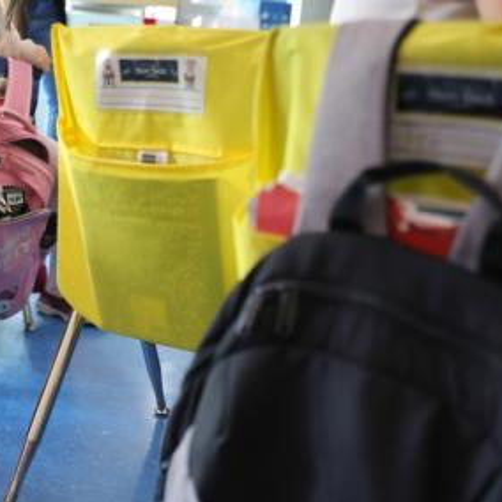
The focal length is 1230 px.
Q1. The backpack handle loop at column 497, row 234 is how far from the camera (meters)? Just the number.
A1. 1.024

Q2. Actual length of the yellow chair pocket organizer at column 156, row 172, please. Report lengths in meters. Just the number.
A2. 0.351

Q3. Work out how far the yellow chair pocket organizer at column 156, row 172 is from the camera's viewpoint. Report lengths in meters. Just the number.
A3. 1.356

